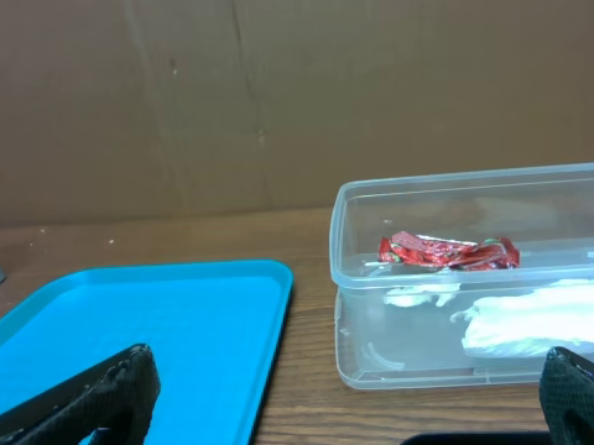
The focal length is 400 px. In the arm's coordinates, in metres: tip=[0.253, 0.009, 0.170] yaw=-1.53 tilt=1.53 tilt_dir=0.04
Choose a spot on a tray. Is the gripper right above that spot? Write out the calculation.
Tray: pixel (140, 328)
Where the gripper would land: below the picture
Gap right in the picture ~ -0.229 m
Gap up in the picture ~ 0.242 m
Picture right, in the arm's axes = (cos(yaw), sin(yaw)) = (cos(-1.53), sin(-1.53)) = (0.041, -0.999)
Picture up, in the arm's axes = (-sin(yaw), cos(yaw)) = (0.999, 0.041)
Move = gap right * picture right + gap up * picture up = -0.229 * (0.041, -0.999) + 0.242 * (0.999, 0.041) = (0.232, 0.239) m
Target = tip + move = (0.253, 0.009) + (0.232, 0.239) = (0.485, 0.248) m
Distance to move = sqrt(0.232**2 + 0.239**2) = 0.333 m
Lined up (within 0.02 m)? 0.333 >= 0.02, so no
